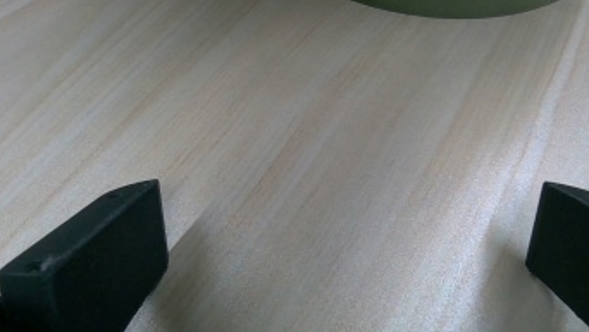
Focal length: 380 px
Which sits in front relative to the camera, the surface at <183, 9> or the surface at <524, 186>? Reply in plain English.
Answer:
The surface at <524, 186> is closer.
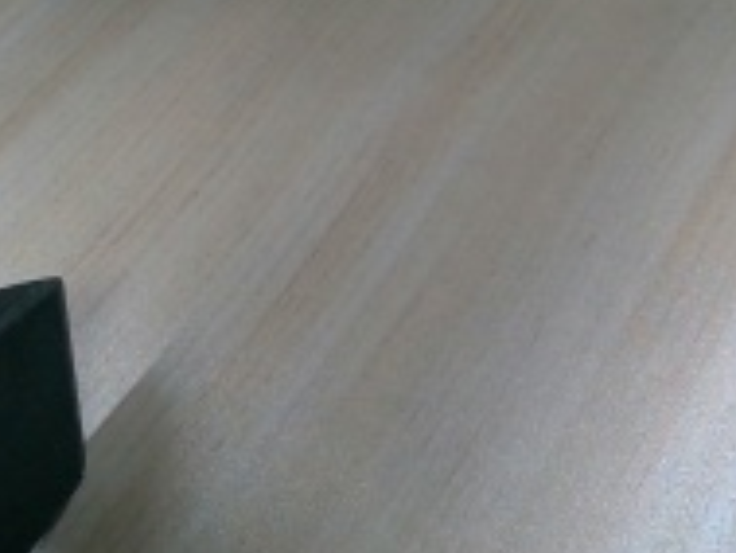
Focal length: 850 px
Which sits in front relative to the camera, the surface at <453, 103> or the surface at <161, 547>? Reply in plain English.
Answer:
The surface at <161, 547> is closer.
